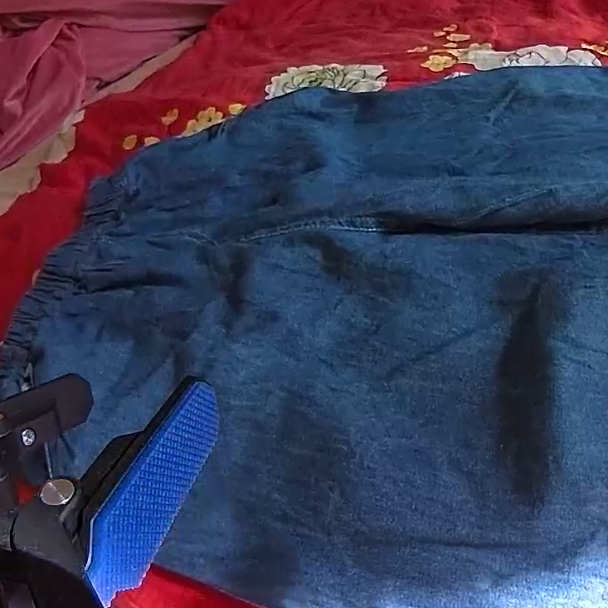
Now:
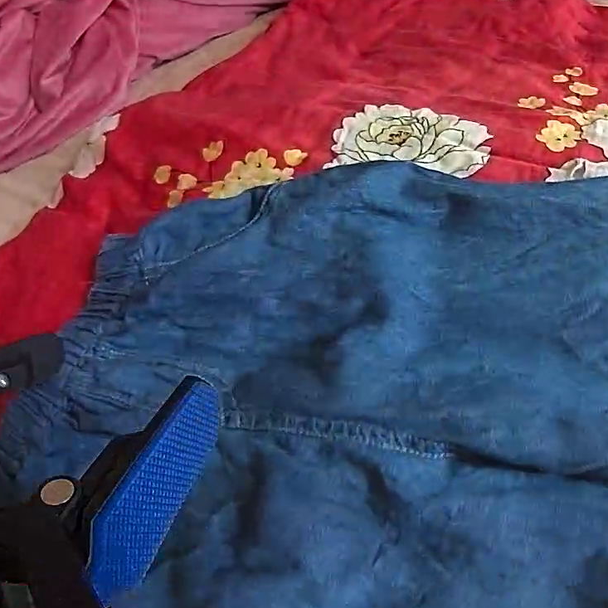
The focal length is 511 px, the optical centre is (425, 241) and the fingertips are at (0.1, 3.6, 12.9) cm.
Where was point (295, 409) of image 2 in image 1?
[262, 225]
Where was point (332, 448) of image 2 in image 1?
[293, 238]
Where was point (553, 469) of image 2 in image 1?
[457, 220]
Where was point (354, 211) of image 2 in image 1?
[289, 117]
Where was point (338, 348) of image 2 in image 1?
[288, 187]
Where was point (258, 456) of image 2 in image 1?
[237, 254]
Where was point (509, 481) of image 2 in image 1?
[426, 233]
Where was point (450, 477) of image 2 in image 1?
[383, 240]
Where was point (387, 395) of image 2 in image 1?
[328, 196]
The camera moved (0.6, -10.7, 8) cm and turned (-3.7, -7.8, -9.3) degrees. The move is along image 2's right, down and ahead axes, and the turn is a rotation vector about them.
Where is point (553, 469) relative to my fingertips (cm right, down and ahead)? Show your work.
Same point in image 1: (457, 220)
Lens distortion: too large to triangulate
Depth ~ 17.3 cm
Right of the camera ~ 4.8 cm
Down from the camera ~ 8.5 cm
Offset = (right, down, depth) - fingertips = (4.8, 8.5, 17.3) - (0.1, 3.6, 12.9) = (4.7, 4.9, 4.4) cm
Between the fingers? no
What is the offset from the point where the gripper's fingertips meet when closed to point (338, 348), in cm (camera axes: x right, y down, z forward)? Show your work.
Same point in image 1: (288, 187)
Lens distortion: small
Without the rotation = (288, 187) rotated by (3.7, 7.8, 9.3) degrees = (372, 140)
Parallax in y = 140 - 348 = -208 px
Pixels from centre = 140 - 241 = -101 px
Depth = (focal length * move down - pixels from centre * move ahead) / parallax = (511 * (-10.7) - (-101) * 8) / (-208) = (-5467.7 - (-808)) / (-208) = -4659.7 / (-208) = 22.4 cm
Right of the camera ~ -4.0 cm
Down from the camera ~ 4.8 cm
Offset = (right, down, depth) - fingertips = (-4.0, 4.8, 22.4) - (0.1, 3.6, 12.9) = (-4.1, 1.2, 9.5) cm
Between the fingers? no
